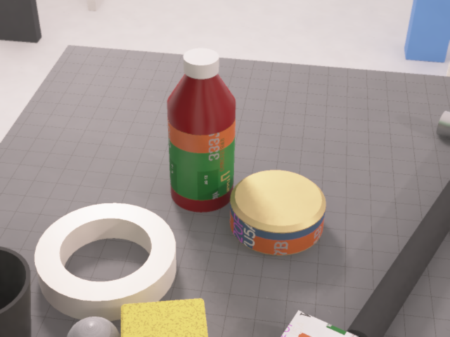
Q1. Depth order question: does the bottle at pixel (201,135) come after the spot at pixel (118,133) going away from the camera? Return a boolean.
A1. False

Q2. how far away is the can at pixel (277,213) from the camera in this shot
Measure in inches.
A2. 23.7 inches.

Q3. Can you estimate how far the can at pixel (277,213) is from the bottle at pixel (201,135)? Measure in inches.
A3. 3.7 inches.

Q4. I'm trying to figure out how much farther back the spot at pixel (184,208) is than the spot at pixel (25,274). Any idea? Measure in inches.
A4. 6.6 inches.

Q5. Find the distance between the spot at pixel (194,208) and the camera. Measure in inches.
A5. 25.7 inches.

